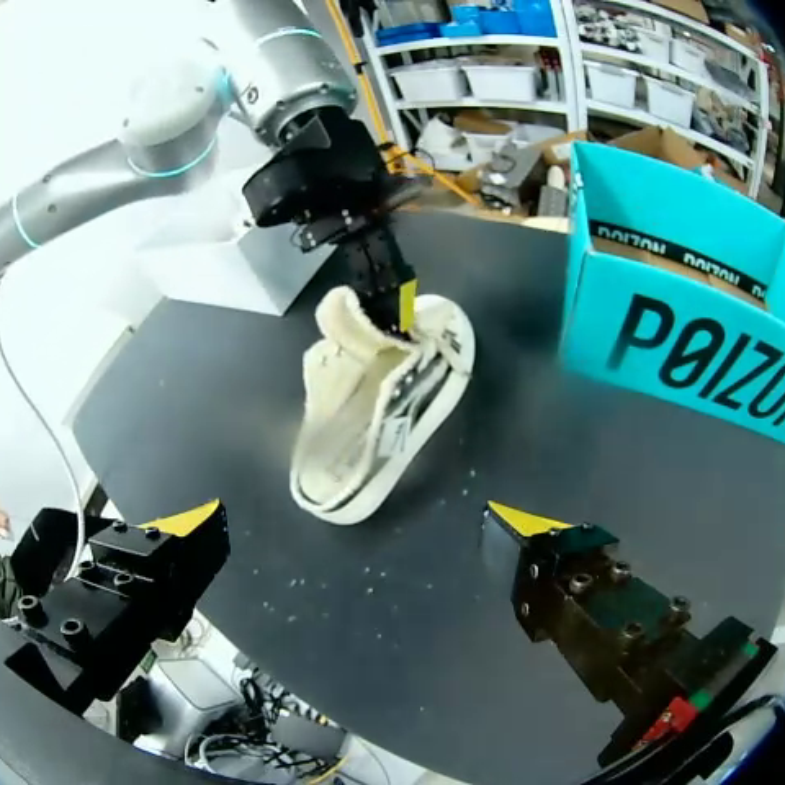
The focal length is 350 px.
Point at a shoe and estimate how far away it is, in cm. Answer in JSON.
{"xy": [381, 391], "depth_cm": 26.0}
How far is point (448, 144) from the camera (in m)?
1.924
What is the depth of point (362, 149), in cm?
21.2
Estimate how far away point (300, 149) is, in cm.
18.6
